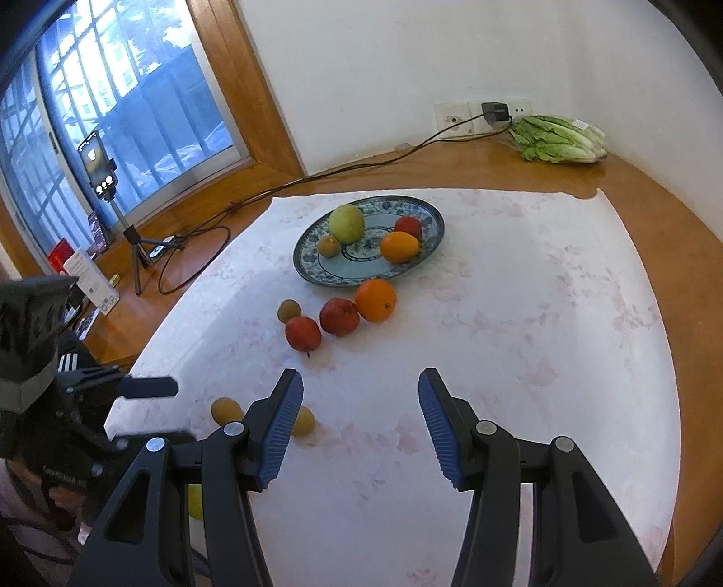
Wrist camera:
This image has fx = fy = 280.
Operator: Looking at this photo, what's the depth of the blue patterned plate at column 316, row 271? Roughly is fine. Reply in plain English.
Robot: The distance between the lens and the blue patterned plate at column 316, row 271 is 30 centimeters.
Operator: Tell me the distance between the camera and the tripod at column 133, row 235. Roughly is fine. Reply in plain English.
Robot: The distance from the camera to the tripod at column 133, row 235 comes out to 47 centimeters.
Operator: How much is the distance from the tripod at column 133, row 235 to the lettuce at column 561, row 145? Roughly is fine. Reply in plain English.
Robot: Measured in 3D, the distance from the tripod at column 133, row 235 to the lettuce at column 561, row 145 is 91 centimeters.
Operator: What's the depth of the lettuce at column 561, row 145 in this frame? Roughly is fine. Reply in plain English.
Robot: By my estimate, the lettuce at column 561, row 145 is 35 centimeters from the camera.
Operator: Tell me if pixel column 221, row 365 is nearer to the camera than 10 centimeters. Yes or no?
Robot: no
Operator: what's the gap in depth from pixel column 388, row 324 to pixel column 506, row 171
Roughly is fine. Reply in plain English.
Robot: In this image, pixel column 506, row 171 is behind pixel column 388, row 324 by roughly 15 centimeters.
